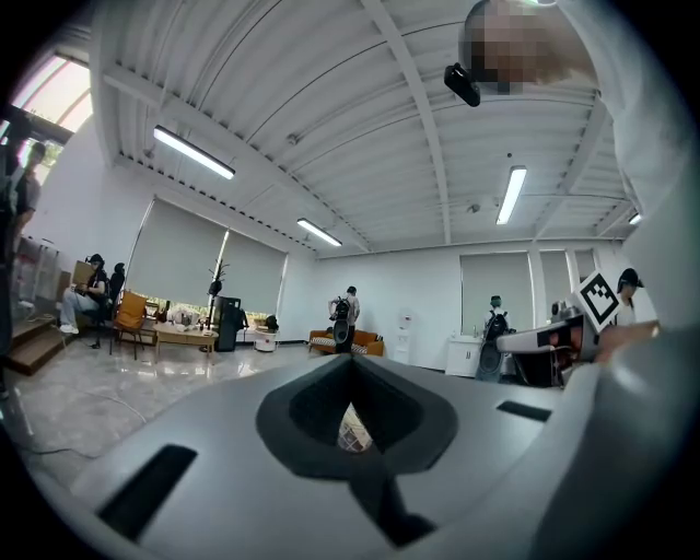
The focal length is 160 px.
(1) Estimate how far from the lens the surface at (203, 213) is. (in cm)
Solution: 263.9
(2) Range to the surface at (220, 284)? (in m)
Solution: 2.689
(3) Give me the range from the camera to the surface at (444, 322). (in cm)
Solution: 311.0
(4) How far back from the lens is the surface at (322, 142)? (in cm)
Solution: 157.9
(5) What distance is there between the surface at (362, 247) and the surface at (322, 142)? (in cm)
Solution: 260.8
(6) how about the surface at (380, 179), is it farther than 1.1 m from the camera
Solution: yes
